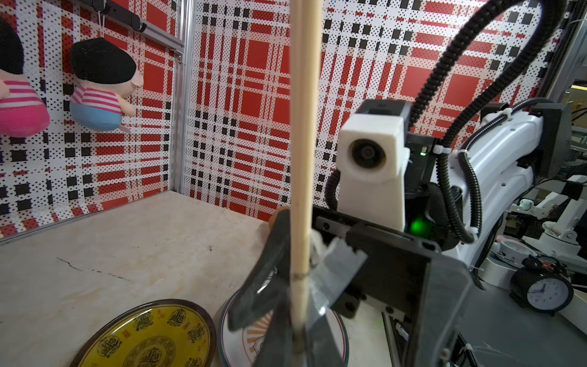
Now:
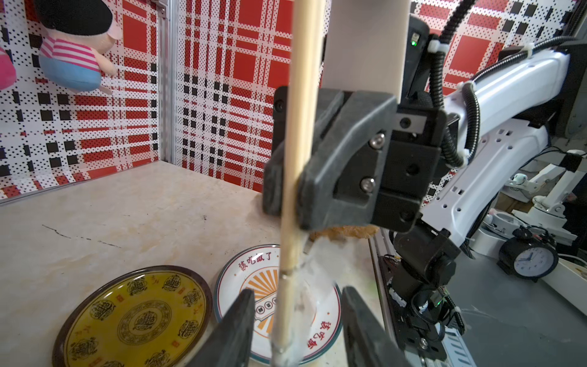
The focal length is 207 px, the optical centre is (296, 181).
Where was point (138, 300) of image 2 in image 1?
[144, 336]
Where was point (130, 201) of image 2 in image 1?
[139, 232]
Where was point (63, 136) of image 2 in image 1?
[82, 171]
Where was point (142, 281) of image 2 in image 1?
[148, 315]
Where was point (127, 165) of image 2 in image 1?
[138, 196]
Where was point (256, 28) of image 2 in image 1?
[262, 70]
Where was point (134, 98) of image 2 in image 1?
[148, 133]
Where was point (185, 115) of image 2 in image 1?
[195, 147]
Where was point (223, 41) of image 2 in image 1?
[233, 81]
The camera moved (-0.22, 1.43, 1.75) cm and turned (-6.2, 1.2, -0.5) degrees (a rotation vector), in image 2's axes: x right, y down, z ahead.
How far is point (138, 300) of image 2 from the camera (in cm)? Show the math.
In image 1: (144, 336)
Lens distortion: small, but non-square pixels can throw off triangulation
Estimated depth ≈ 27.8 cm
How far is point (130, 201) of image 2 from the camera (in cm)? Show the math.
In image 1: (139, 232)
Lens distortion: small
With the camera's turn undone = (139, 232) rotated by (6.2, -1.2, 0.5) degrees = (135, 208)
Shift in y = 208 − 201 = 7 px, too small to triangulate
Estimated depth ≈ 46.4 cm
